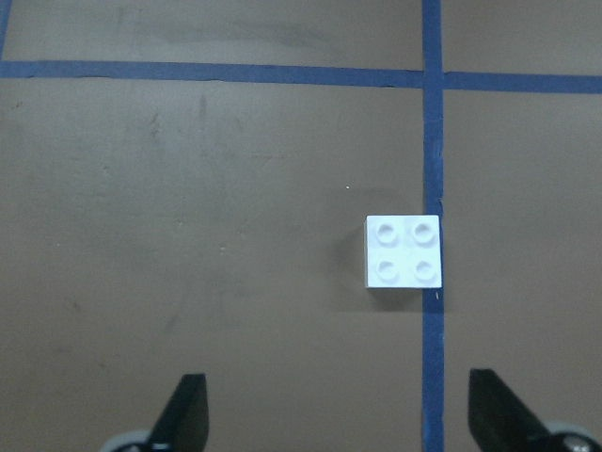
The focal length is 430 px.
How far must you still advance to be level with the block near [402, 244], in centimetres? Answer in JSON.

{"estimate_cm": 3.8}

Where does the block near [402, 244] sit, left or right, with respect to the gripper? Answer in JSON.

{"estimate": "right"}

